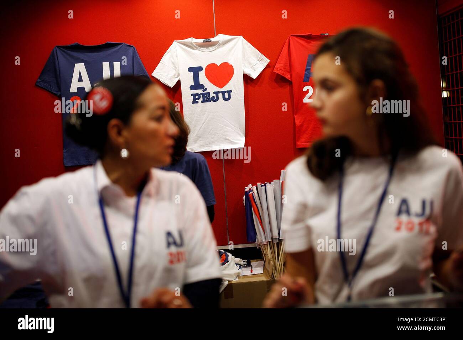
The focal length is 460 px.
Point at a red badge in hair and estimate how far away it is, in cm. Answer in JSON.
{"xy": [100, 100], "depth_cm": 104.2}
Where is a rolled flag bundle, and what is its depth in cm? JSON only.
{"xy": [266, 221], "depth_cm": 197.4}
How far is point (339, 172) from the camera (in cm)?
114.2
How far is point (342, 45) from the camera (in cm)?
104.1
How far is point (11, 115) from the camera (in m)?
1.442
